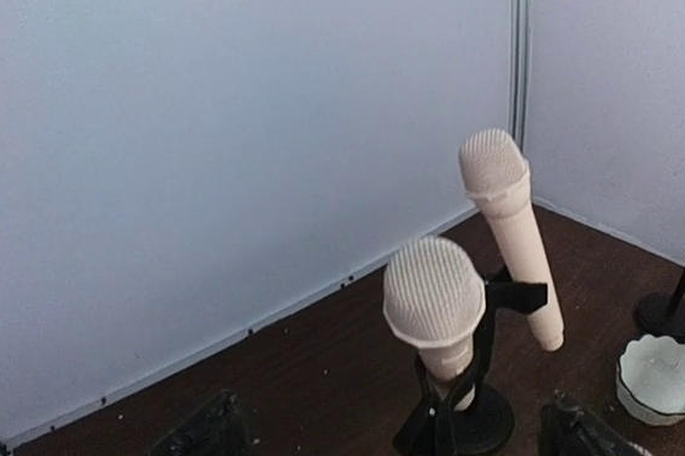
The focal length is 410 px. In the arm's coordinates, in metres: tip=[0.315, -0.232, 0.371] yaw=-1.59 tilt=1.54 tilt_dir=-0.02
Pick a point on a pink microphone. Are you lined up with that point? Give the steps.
Pink microphone: pixel (493, 167)
Spot straight below the gripper: below the image
Gap right in the image ~ 0.065 m
Gap up in the image ~ 0.191 m
Image right, in the arm's axes = (cos(yaw), sin(yaw)) = (cos(-1.59), sin(-1.59)) = (-0.019, -1.000)
Image up, in the arm's axes = (-sin(yaw), cos(yaw)) = (1.000, -0.019)
Move = gap right * image right + gap up * image up = 0.065 * (-0.019, -1.000) + 0.191 * (1.000, -0.019) = (0.190, -0.069) m
Goal = tip + move = (0.315, -0.232) + (0.190, -0.069) = (0.505, -0.301) m
Length of the move = sqrt(0.190**2 + (-0.069)**2) = 0.202 m
Lined up (within 0.02 m)? 0.202 >= 0.02, so no
